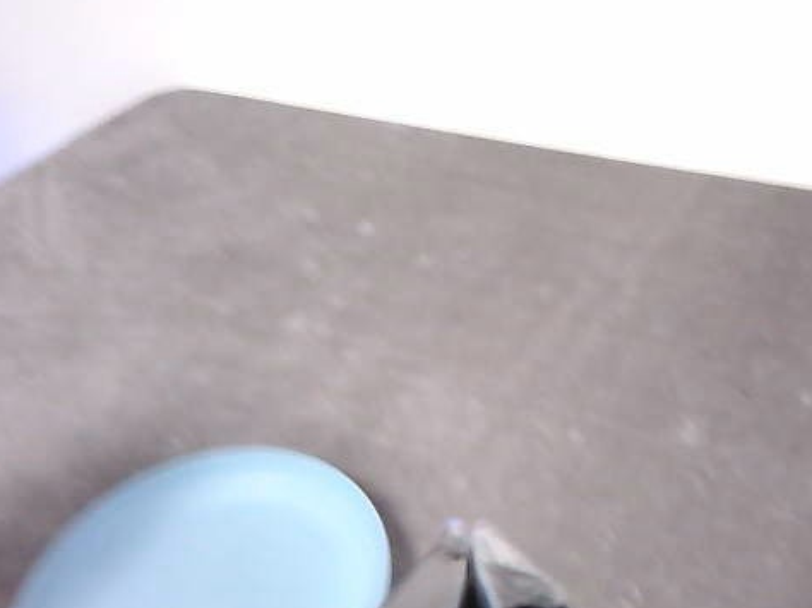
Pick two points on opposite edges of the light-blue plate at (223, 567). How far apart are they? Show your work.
Real size ≈ 21.0 cm
Edges: (18, 594), (389, 556)
Apparent size = √((389 − 18)² + (594 − 556)²) = 373 px
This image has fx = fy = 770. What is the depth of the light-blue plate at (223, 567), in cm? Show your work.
Depth = focal length × real size / apparent size = 770 × 21.0 / 373 = 43.4 cm
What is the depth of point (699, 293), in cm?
61.0
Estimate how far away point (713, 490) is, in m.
0.473
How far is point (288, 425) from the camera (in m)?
0.541
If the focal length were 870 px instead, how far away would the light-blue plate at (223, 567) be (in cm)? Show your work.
Depth = focal length × real size / apparent size = 870 × 21.0 / 373 = 49.0 cm
